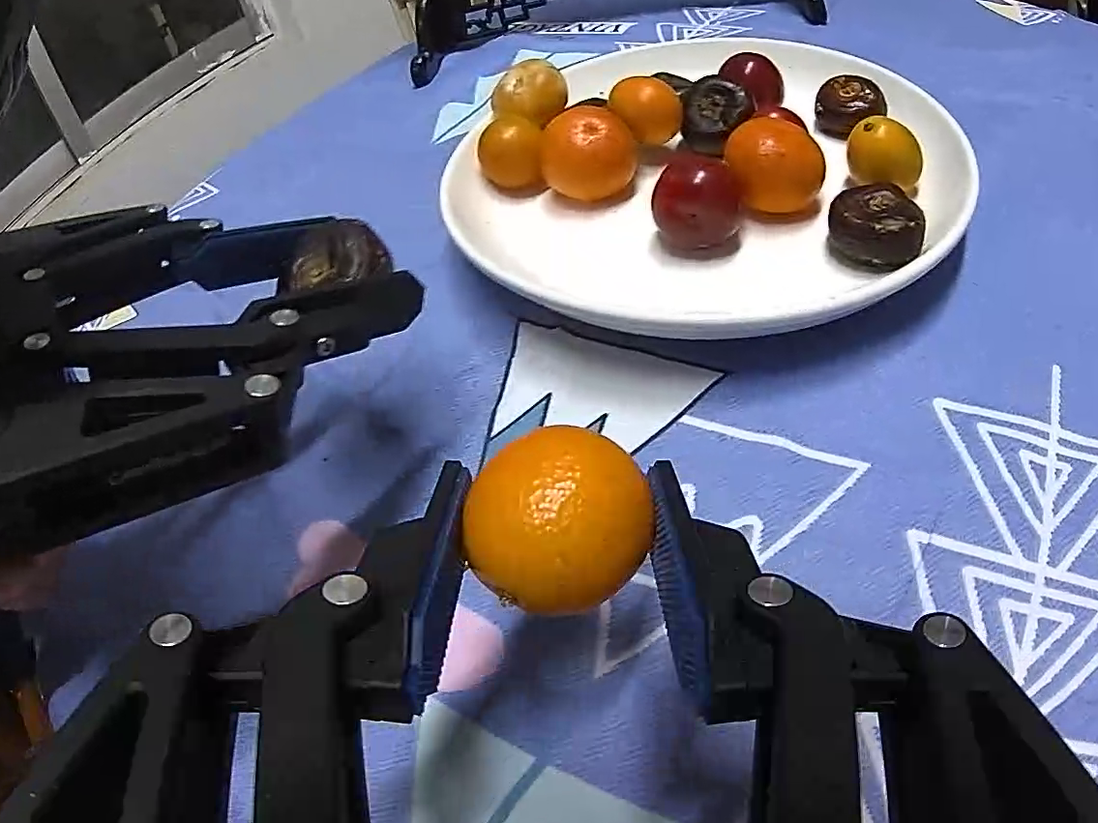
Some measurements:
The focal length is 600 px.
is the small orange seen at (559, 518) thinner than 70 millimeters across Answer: yes
